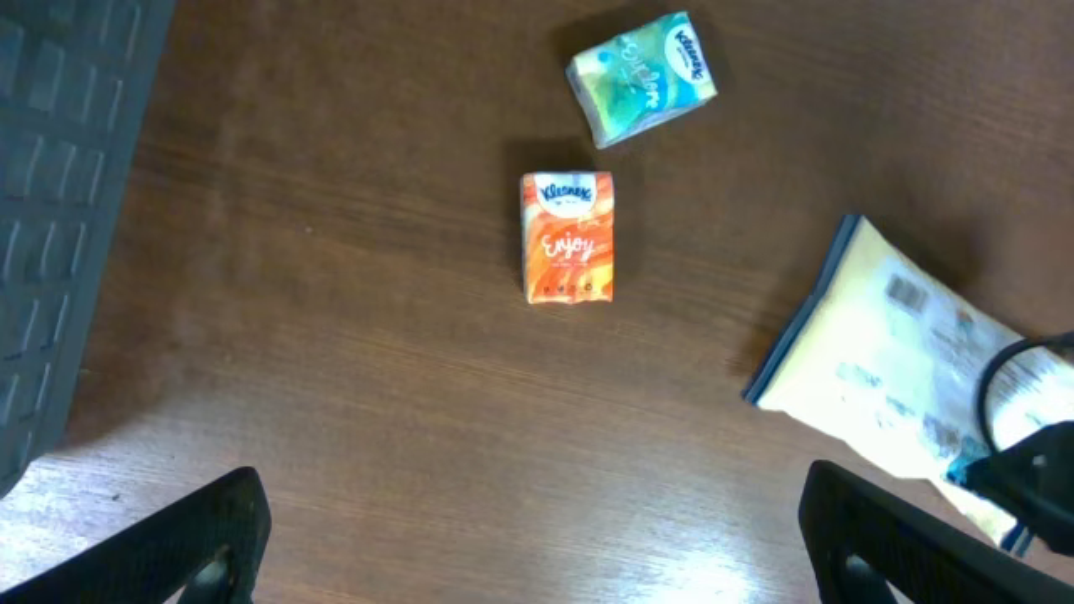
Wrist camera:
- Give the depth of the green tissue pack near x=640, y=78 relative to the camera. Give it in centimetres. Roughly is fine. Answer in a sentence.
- The camera is separated from the green tissue pack near x=640, y=78 by 31 centimetres.
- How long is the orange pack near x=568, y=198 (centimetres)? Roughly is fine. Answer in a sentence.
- The overall length of the orange pack near x=568, y=198 works out to 7 centimetres.
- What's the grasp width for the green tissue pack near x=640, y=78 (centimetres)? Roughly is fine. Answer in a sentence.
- The estimated width of the green tissue pack near x=640, y=78 is 7 centimetres.
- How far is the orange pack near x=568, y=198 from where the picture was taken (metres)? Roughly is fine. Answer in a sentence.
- The depth of the orange pack near x=568, y=198 is 0.31 metres.
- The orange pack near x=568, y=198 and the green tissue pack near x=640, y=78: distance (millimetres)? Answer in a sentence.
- The vector from the orange pack near x=568, y=198 to the green tissue pack near x=640, y=78 has a length of 80 millimetres.
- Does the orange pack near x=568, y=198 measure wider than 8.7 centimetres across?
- No.
